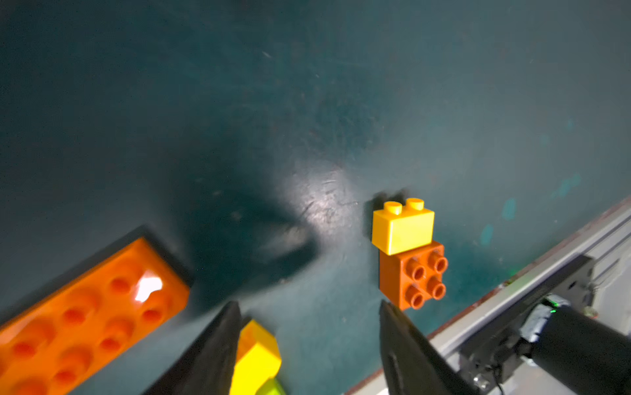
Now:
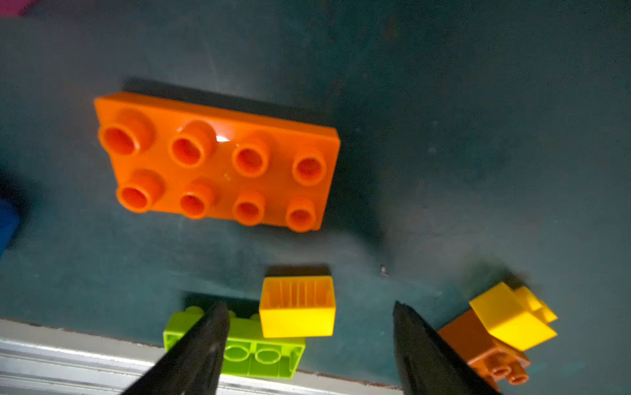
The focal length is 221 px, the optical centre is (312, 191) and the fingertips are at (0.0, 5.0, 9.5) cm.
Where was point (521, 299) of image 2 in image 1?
[389, 213]
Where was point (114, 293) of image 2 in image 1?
out of view
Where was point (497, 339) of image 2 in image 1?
[400, 253]
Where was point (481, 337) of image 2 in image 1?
[392, 261]
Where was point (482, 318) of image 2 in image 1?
[381, 248]
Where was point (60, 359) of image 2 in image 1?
out of view
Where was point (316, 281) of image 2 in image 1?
[244, 334]
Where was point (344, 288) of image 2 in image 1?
[276, 318]
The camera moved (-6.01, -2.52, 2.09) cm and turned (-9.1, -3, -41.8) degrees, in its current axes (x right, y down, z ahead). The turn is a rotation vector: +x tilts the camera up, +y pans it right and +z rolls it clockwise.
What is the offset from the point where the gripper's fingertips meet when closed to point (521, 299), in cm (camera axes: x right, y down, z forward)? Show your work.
Match in image 1: (389, 213)
Lens distortion: small
With the camera's turn undone = (389, 213) rotated by (9.1, 3, 41.8) degrees = (377, 230)
Parallax in x = 377 - 521 = -144 px
Pixels from centre = 377 - 312 = 65 px
Depth = (focal length * move right - pixels from centre * move ahead) / parallax = (221 * (-6.01) - 65 * 2.09) / (-144) = (-1328.21 - 135.85) / (-144) = -1464.06 / (-144) = 10.2 cm
Right of the camera ~ 9.7 cm
Down from the camera ~ 4.7 cm
From the fingertips = (right, down, depth) - fingertips = (9.7, 4.7, 10.2) - (0.0, 5.0, 9.5) = (9.7, -0.3, 0.7) cm
Between the fingers? no
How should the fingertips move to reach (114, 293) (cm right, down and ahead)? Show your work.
Match in image 1: out of view, so can't triangulate
Depth by eye ~ 10.3 cm
Right of the camera ~ -9.3 cm
Down from the camera ~ 4.5 cm
From the fingertips = (right, down, depth) - fingertips = (-9.3, 4.5, 10.3) - (0.0, 5.0, 9.5) = (-9.3, -0.5, 0.8) cm
Between the fingers? no
